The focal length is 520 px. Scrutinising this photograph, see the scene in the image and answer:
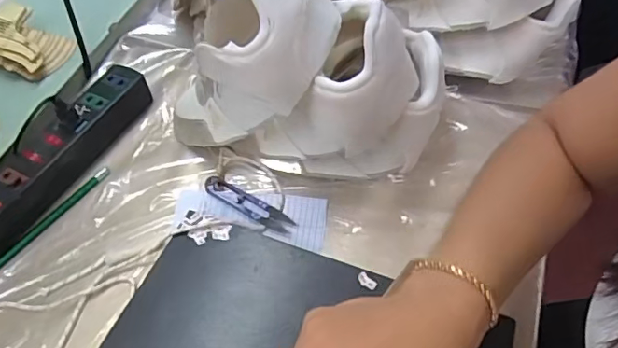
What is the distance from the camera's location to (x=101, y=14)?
1325 millimetres

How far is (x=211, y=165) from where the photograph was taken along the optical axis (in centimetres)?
54.9

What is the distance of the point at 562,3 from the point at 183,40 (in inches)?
17.52

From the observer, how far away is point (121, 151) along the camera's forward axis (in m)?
0.567

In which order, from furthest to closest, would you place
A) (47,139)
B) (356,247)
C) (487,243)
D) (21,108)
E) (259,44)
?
(21,108), (47,139), (356,247), (259,44), (487,243)

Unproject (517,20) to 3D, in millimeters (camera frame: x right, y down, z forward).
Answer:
(215, -159, 547)

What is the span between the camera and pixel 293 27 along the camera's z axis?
0.425 meters

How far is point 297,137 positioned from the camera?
0.492 metres

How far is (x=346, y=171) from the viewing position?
519 mm

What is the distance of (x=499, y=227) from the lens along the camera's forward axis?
0.338 meters

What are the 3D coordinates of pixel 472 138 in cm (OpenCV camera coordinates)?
(16.9, -3.6, 54.3)

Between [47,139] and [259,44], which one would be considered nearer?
[259,44]

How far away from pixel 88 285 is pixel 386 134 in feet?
1.002

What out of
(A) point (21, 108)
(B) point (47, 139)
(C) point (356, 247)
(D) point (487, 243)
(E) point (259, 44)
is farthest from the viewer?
(A) point (21, 108)

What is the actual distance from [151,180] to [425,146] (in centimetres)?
28.4

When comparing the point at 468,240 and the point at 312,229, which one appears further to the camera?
the point at 312,229

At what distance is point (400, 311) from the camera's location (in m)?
0.291

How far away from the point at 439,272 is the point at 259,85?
0.218 metres

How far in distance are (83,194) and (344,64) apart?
0.301 metres

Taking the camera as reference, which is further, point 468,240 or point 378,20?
point 378,20

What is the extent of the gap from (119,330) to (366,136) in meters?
0.269

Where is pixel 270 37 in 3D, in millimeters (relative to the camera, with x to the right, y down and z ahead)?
(-31, -109, 420)

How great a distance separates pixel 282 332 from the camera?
419 mm
